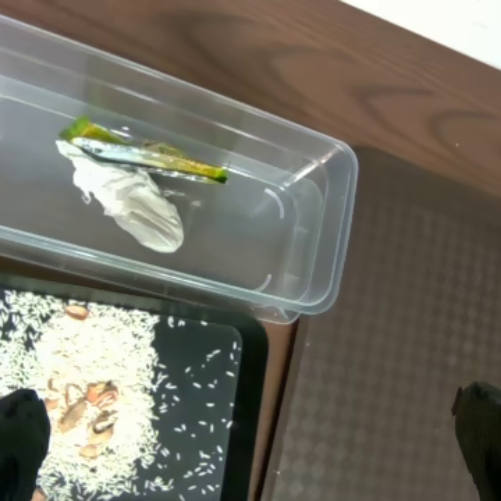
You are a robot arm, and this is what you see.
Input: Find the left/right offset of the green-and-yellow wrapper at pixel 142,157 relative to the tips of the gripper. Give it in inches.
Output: Looks like 3.2in to the left.
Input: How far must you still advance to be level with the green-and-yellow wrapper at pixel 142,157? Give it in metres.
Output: Estimated 0.281m.
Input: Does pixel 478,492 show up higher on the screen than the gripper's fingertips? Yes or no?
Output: No.
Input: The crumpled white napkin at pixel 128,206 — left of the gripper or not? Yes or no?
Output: yes
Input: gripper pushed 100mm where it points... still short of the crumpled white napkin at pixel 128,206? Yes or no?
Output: yes
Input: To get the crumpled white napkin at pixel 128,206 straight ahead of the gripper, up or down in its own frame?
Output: Shift down.
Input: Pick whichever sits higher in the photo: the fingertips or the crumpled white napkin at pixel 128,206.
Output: The crumpled white napkin at pixel 128,206 is higher in the photo.
